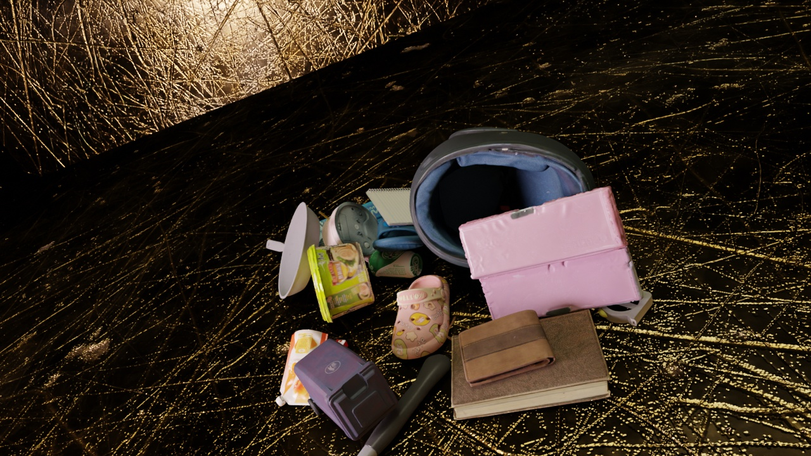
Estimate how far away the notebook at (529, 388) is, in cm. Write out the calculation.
Edge pixels: (450, 375), (602, 353)
True span across the line of sight ≈ 22.0 cm
Span in the image = √((602 − 450)² + (375 − 353)²) = 154 px
Focal length ≈ 580 px
Distance from the camera = focal length × true span ÷ span in the image = 580 × 22.0 ÷ 154 = 82.9 cm
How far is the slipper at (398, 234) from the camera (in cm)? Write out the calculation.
Edge pixels: (377, 236), (424, 244)
True span across the line of sight ≈ 9.3 cm
Span in the image = √((424 − 377)² + (244 − 236)²) = 48 px
Distance from the camera = focal length × true span ÷ span in the image = 580 × 9.3 ÷ 48 = 112.4 cm
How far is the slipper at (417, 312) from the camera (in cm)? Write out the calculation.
Edge pixels: (421, 276), (421, 357)
True span across the line of sight ≈ 13.5 cm
Span in the image = 357 − 276 = 81 px
Distance from the camera = focal length × true span ÷ span in the image = 580 × 13.5 ÷ 81 = 96.7 cm
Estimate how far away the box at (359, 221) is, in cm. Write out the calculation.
Edge pixels: (324, 244), (408, 191)
True span across the line of sight ≈ 22.6 cm
Span in the image = √((408 − 324)² + (244 − 191)²) = 99 px
Distance from the camera = focal length × true span ÷ span in the image = 580 × 22.6 ÷ 99 = 132.4 cm
